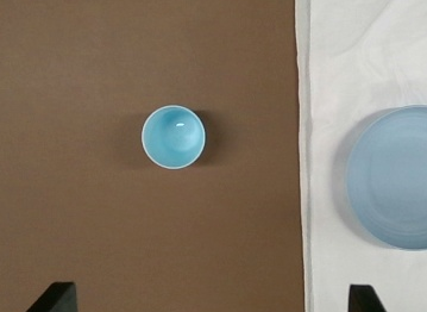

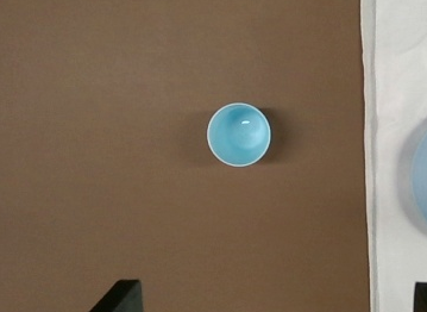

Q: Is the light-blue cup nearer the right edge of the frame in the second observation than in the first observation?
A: yes
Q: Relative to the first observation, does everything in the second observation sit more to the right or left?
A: right
